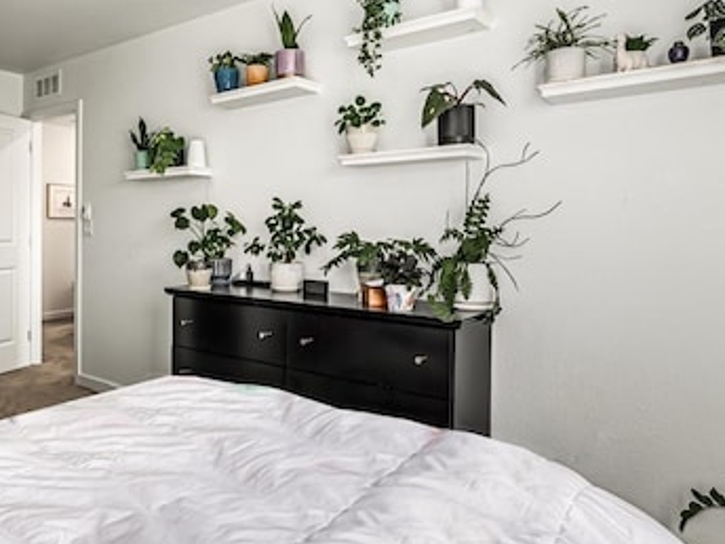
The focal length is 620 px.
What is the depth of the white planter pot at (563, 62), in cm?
230.1
